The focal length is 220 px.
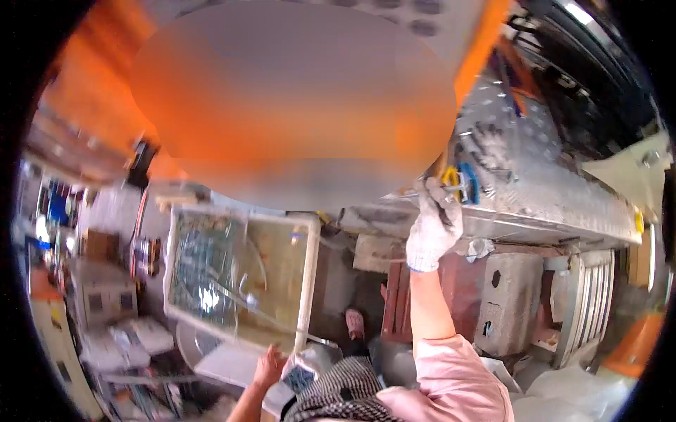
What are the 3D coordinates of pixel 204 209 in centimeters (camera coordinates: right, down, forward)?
(-89.0, -5.6, 112.8)

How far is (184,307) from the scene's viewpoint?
3.534 feet

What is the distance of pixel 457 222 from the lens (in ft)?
0.92

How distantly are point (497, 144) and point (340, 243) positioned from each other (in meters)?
0.99

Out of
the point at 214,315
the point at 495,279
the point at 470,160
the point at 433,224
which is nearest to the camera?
the point at 433,224

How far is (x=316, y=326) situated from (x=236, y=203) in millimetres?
897

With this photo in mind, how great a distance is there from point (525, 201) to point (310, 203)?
0.90 metres

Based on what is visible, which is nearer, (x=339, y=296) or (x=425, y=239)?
(x=425, y=239)

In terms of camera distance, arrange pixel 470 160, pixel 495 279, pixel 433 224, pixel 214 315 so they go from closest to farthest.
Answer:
pixel 433 224 → pixel 470 160 → pixel 495 279 → pixel 214 315

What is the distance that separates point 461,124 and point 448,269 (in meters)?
0.52

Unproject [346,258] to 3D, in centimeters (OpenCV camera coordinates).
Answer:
(-1.1, 23.6, 125.7)

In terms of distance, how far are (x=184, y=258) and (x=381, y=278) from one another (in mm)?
1304

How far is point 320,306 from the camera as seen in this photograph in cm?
125.8

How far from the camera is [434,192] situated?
276 mm

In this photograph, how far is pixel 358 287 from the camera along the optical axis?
124.2cm

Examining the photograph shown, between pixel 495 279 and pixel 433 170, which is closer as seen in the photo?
pixel 433 170

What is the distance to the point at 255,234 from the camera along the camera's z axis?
1.11 meters

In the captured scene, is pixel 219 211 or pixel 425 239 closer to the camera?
pixel 425 239

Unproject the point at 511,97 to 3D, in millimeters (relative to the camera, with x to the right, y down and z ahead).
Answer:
(571, -425, 506)

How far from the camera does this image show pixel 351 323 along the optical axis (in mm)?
1130

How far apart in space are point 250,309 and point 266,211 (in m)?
0.56

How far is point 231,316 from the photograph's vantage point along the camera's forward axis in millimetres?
1033

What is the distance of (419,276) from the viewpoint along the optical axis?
1.052 ft
